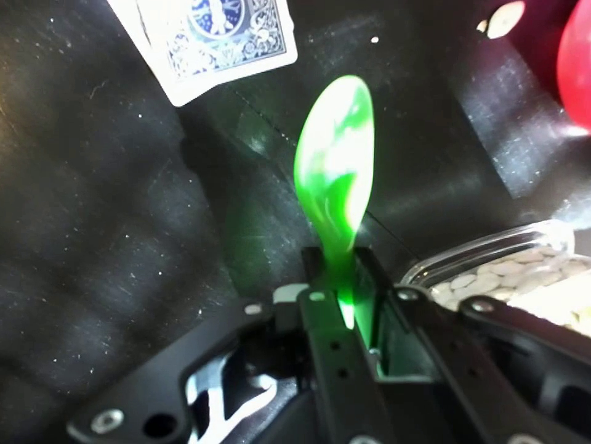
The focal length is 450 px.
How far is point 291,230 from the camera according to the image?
0.244m

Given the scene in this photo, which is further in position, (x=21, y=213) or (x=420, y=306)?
(x=21, y=213)

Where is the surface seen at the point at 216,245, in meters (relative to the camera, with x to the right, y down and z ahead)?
(-0.041, 0.012, 0.233)

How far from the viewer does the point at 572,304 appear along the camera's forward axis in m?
0.252

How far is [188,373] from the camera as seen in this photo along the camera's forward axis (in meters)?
0.093

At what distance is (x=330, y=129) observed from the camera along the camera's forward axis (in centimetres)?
15.6

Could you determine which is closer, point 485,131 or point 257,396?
point 257,396

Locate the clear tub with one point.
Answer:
(489, 245)

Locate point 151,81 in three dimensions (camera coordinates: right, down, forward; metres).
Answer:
(-0.064, -0.062, 0.196)

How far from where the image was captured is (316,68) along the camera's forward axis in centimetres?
21.9

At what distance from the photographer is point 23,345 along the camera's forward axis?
0.713 ft

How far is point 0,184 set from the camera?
190 millimetres

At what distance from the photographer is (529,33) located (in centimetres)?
24.9

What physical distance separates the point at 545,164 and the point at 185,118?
21.6 centimetres

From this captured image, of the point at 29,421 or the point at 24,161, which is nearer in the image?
the point at 24,161

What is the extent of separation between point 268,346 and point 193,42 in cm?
13.9

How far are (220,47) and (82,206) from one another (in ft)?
0.316

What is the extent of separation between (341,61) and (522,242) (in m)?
0.167
